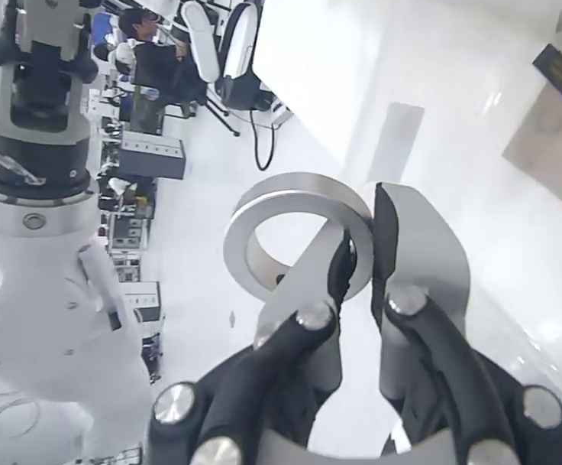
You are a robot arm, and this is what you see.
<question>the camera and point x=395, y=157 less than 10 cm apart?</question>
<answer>no</answer>
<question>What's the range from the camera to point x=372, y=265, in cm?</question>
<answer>11.8 cm</answer>
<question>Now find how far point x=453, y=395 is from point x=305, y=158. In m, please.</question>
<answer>2.773 m</answer>
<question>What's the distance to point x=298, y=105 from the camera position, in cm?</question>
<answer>56.5 cm</answer>
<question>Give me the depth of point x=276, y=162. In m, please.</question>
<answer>3.241 m</answer>
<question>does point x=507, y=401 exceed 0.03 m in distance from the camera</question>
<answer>yes</answer>
